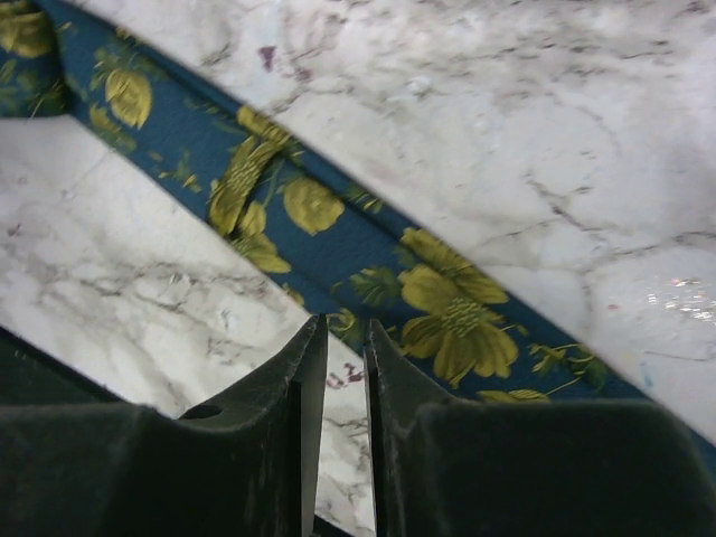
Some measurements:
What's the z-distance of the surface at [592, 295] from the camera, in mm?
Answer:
~151 mm
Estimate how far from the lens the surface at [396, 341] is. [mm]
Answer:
~171 mm
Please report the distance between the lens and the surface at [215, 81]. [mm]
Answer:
~180 mm
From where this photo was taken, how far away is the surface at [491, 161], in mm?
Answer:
~150 mm
